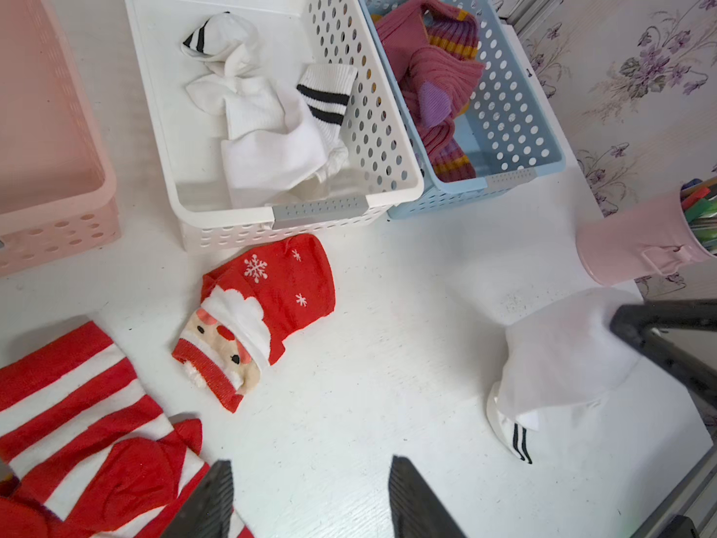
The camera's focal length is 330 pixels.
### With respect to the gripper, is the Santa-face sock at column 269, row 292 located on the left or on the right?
left

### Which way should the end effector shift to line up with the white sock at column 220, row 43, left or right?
left

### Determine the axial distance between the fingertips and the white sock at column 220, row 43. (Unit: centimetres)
34.3

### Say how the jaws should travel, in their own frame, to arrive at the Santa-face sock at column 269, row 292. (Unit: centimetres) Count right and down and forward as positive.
[-3.9, 4.4, 19.4]

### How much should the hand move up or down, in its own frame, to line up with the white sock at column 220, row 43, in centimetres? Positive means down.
-14.6

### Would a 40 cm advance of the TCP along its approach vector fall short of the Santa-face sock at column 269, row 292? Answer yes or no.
no

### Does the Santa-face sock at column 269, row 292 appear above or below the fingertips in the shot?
above

